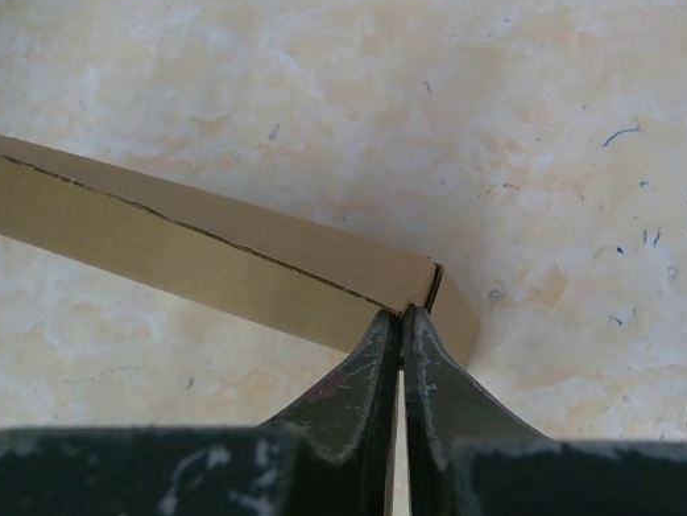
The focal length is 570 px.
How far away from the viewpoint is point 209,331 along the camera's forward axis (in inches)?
12.68

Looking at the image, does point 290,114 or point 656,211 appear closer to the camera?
point 656,211

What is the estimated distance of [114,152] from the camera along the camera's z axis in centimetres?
36.2

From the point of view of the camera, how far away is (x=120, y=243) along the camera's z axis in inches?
7.41

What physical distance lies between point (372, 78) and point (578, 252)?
0.15m

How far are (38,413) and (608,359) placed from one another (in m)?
0.31

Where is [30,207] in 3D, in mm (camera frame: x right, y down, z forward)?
(-101, -17, 199)

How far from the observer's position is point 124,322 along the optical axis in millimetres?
339

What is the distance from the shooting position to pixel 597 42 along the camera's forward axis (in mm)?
280

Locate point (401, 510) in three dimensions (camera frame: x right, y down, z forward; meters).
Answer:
(0.009, 0.040, 0.091)

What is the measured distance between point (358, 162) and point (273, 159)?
50mm

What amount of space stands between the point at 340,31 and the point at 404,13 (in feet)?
0.12

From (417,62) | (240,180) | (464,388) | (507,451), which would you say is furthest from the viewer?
(240,180)

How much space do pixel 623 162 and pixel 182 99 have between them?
254 millimetres

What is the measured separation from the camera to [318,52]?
1.084 ft

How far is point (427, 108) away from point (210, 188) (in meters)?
0.13

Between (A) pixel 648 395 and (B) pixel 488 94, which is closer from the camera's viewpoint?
(A) pixel 648 395

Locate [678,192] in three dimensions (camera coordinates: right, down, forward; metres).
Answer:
(0.162, -0.032, 0.256)

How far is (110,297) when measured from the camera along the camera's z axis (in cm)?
34.5

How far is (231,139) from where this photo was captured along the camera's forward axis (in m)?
0.34

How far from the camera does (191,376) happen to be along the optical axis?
320 mm

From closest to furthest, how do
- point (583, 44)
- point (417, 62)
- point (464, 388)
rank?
point (464, 388) < point (583, 44) < point (417, 62)

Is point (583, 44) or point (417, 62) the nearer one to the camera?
point (583, 44)
